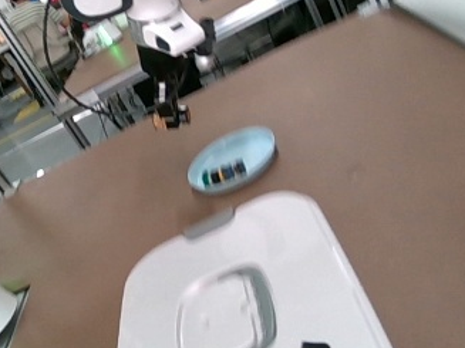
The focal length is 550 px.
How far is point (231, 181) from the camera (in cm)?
102.0
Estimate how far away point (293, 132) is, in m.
1.083
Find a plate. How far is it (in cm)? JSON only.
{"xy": [250, 147], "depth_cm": 108.3}
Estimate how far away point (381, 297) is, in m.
0.642
